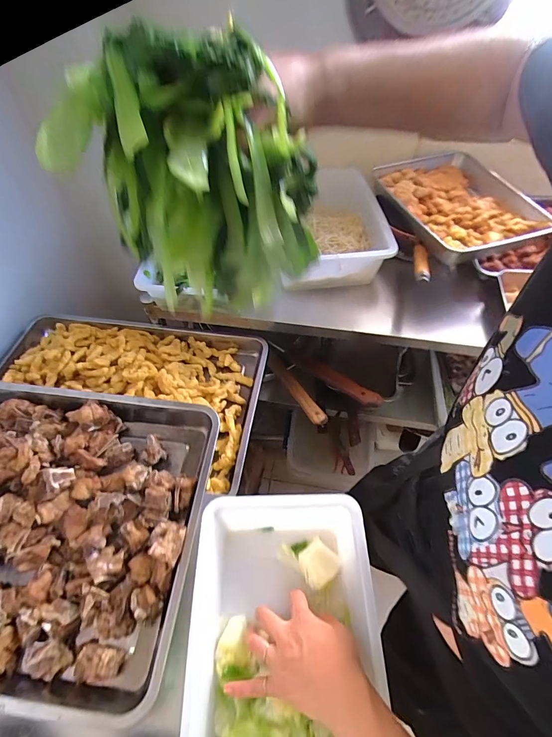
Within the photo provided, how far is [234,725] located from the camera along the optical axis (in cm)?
38.3

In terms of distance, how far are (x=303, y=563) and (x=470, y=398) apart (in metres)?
0.34

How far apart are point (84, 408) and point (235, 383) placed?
12.44 inches

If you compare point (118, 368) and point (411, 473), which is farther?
point (118, 368)

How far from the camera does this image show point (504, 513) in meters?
0.20

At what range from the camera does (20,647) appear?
440mm

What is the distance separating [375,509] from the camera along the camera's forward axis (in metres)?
0.55

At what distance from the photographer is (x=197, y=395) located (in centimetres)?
74.3

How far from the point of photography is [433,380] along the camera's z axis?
1.04 m

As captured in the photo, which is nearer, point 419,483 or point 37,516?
point 419,483

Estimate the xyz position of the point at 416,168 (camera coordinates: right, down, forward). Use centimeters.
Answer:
(36.3, -51.4, 92.3)

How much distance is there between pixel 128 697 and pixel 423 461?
1.432ft

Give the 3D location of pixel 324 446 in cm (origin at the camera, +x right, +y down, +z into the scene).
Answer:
(16.9, 27.2, 125.5)

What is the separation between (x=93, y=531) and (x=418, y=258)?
75.4 cm

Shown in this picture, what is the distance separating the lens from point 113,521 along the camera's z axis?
0.52m

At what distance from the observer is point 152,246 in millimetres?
257

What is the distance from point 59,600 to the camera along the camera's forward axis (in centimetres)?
46.0

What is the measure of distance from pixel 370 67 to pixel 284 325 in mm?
526

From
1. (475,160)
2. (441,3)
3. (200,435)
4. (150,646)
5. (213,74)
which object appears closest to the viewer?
(213,74)

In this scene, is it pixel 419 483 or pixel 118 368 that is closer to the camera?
pixel 419 483

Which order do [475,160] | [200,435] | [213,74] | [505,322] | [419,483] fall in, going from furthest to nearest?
[475,160]
[200,435]
[419,483]
[505,322]
[213,74]

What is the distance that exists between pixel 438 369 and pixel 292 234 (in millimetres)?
854

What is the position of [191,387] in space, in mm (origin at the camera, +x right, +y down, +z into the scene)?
(-177, 40, 751)
